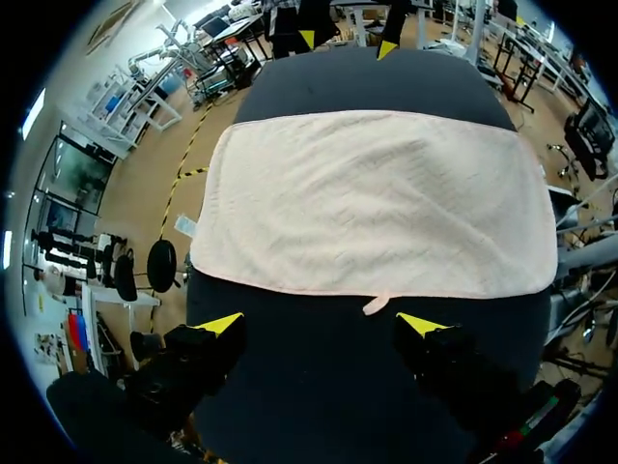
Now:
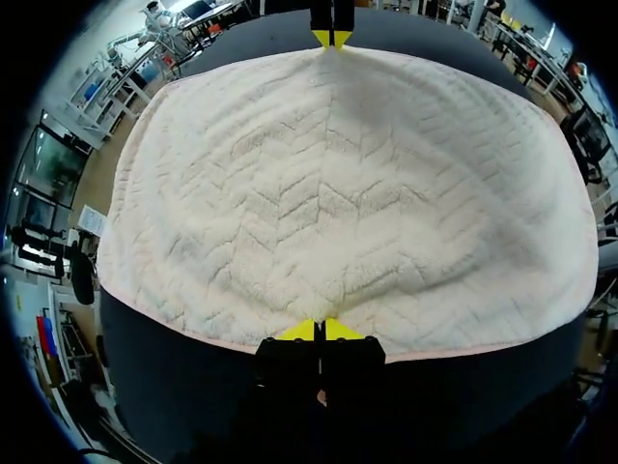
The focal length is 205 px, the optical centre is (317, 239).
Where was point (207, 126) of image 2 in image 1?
[283, 170]
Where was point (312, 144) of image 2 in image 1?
[352, 189]
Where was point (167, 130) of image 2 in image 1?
[247, 166]
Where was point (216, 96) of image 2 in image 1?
[283, 146]
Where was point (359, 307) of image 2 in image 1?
[377, 268]
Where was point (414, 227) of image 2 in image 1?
[402, 230]
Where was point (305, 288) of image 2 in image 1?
[352, 260]
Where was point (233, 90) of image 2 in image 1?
[295, 143]
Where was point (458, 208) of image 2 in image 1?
[426, 220]
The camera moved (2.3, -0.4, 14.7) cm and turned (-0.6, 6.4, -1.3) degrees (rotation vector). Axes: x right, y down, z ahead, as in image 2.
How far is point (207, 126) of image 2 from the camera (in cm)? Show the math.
In image 1: (283, 170)
Lens distortion: too large to triangulate
Depth ~ 15.8 cm
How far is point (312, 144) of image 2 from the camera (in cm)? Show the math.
In image 1: (352, 189)
Lens distortion: too large to triangulate
Depth ~ 13.6 cm
